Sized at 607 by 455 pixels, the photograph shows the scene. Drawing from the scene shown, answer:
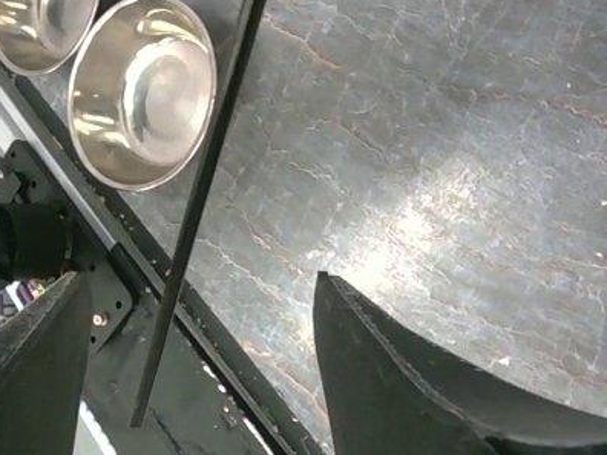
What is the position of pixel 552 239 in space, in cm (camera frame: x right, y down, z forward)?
(12.8, 0.6, 36.6)

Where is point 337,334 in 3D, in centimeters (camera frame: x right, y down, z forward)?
(0.6, 2.0, 12.4)

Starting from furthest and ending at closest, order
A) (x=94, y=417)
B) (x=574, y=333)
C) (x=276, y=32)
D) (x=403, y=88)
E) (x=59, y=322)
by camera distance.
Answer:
1. (x=94, y=417)
2. (x=276, y=32)
3. (x=403, y=88)
4. (x=574, y=333)
5. (x=59, y=322)

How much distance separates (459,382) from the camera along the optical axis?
8.9cm

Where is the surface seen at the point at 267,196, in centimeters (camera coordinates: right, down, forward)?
(-2.6, -2.1, 44.6)

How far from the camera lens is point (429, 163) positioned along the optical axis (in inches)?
15.57

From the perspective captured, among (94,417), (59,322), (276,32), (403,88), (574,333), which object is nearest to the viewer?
(59,322)

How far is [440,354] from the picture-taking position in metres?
0.100

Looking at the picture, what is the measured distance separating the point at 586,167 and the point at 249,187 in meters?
0.204

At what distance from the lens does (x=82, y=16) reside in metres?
0.526

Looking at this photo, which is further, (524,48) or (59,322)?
(524,48)

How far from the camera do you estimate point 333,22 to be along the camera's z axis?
424mm

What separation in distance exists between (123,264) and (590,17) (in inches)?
13.76

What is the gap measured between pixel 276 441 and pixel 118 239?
0.640 ft

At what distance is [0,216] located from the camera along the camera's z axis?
1.548ft

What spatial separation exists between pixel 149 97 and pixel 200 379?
21.5cm

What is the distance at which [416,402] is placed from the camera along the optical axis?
0.082 metres

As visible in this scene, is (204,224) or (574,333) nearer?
(574,333)

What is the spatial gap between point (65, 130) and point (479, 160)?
34.2 centimetres

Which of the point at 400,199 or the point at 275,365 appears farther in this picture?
the point at 275,365

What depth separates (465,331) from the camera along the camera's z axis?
0.387 metres

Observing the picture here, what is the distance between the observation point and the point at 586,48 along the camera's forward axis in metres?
0.358

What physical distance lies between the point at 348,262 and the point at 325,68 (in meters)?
0.125
